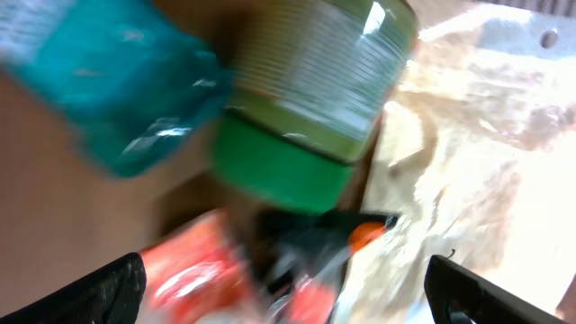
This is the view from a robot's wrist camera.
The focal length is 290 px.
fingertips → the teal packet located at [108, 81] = 12 cm
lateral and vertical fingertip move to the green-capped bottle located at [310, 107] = right by 1 cm, then up by 4 cm
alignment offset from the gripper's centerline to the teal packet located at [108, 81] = left by 8 cm, then up by 5 cm
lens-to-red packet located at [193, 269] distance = 16 cm
